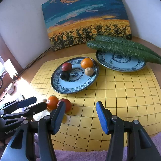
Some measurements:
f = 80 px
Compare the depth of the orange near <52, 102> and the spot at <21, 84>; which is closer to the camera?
orange near <52, 102>

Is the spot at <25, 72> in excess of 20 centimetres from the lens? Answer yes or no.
yes

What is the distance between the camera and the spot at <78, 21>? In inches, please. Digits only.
13.1

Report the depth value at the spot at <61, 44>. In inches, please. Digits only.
16.6

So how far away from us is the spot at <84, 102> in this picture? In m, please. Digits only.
0.166

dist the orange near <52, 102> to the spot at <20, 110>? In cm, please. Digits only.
15.4

